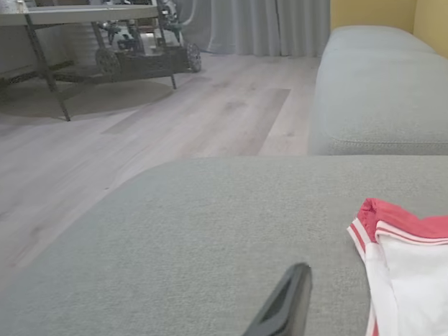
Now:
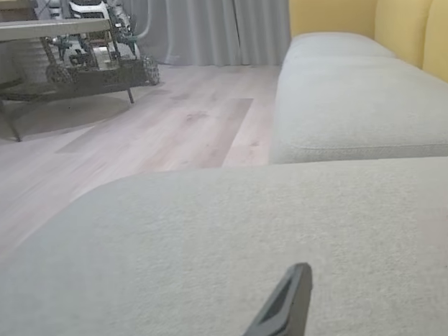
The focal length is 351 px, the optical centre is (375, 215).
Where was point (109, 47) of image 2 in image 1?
[155, 33]
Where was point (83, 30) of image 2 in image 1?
[132, 16]
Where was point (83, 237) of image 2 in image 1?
[140, 215]
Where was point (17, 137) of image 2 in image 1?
[67, 117]
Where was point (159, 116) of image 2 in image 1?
[200, 103]
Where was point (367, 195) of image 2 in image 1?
[411, 190]
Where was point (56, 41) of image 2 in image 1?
[106, 26]
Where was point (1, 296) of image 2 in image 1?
[66, 266]
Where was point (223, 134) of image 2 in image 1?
[260, 122]
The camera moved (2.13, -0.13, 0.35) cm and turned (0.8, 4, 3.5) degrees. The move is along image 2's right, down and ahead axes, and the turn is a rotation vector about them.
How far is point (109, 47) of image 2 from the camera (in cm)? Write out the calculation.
Match in image 1: (155, 33)
Lens distortion: too large to triangulate
Estimated depth ≈ 220.1 cm
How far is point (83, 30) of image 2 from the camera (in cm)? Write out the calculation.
Match in image 1: (132, 16)
Lens distortion: too large to triangulate
Estimated depth ≈ 165.5 cm
